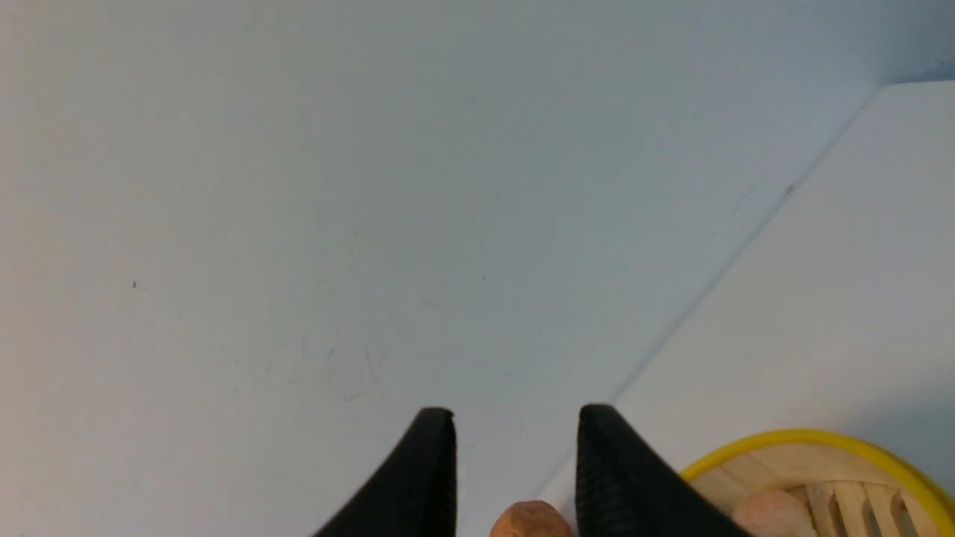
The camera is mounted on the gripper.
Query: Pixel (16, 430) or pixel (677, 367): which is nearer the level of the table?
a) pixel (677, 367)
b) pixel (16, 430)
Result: a
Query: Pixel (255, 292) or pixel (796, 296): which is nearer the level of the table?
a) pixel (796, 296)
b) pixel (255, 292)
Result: a
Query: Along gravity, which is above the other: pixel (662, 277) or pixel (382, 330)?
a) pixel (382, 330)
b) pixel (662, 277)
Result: a
